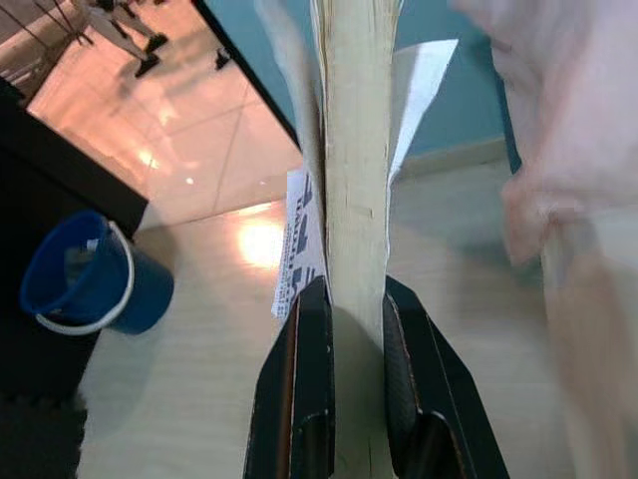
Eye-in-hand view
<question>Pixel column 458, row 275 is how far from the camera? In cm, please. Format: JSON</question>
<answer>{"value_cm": 85.1}</answer>
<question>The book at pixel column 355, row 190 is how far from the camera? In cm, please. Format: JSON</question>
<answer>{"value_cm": 8.6}</answer>
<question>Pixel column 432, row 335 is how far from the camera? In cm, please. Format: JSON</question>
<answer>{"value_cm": 7.9}</answer>
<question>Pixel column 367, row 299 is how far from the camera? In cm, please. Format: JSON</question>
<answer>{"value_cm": 8.3}</answer>
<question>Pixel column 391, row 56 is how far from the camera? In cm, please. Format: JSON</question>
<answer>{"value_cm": 9.1}</answer>
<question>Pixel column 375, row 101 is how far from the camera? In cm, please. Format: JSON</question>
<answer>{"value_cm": 8.9}</answer>
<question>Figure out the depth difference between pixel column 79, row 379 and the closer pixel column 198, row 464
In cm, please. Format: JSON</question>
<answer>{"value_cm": 23.4}</answer>
